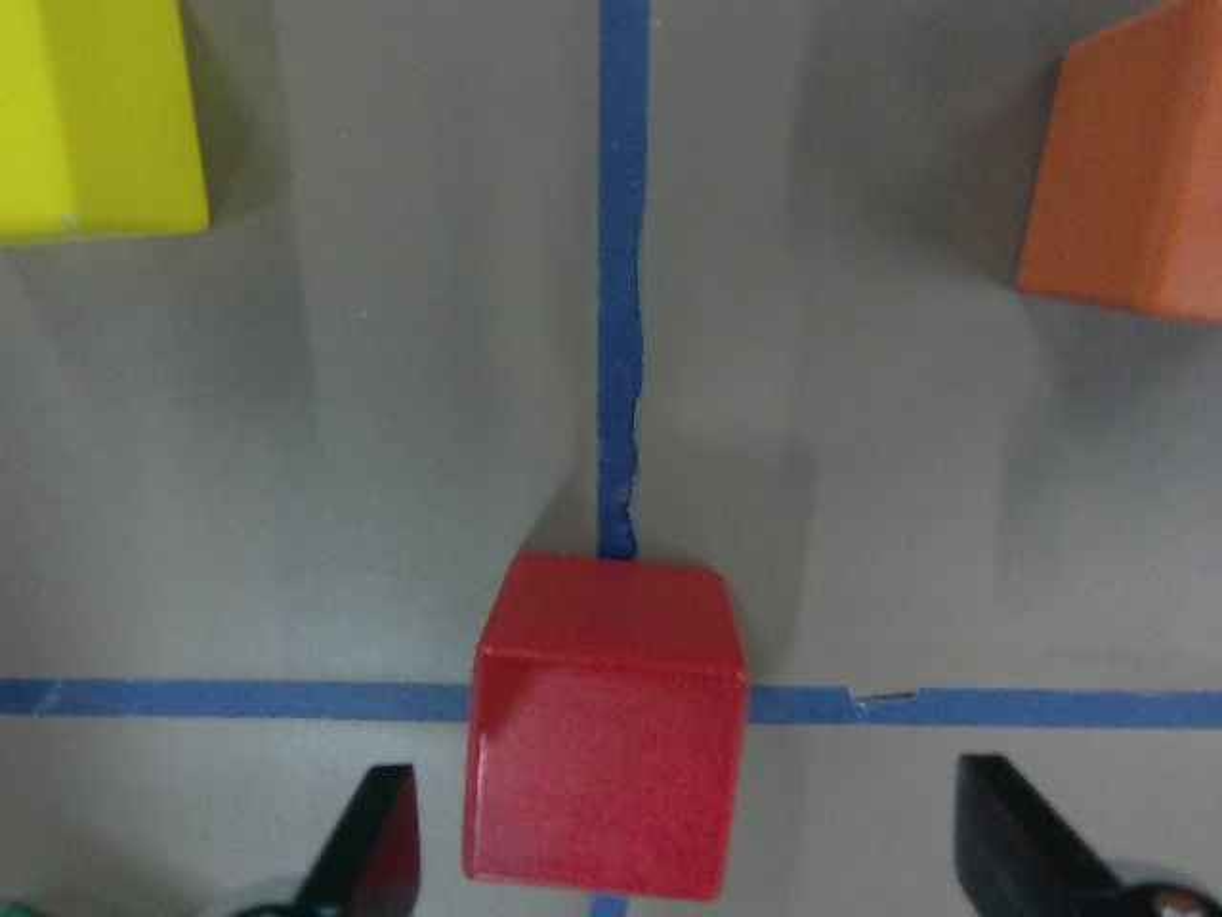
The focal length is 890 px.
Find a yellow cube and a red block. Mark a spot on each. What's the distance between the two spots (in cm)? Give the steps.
Yellow cube: pixel (100, 144), depth ≈ 14.8 cm
Red block: pixel (608, 696), depth ≈ 15.5 cm
Difference across the image ≈ 12.7 cm
Depth difference = 15.5 − 14.8 = 0.7 cm
Distance = √(difference across the image² + depth difference²) = √(12.7² + 0.7²) = 12.7 cm
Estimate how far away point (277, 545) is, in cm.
20.3
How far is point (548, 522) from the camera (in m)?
0.200
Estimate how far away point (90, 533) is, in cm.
20.4
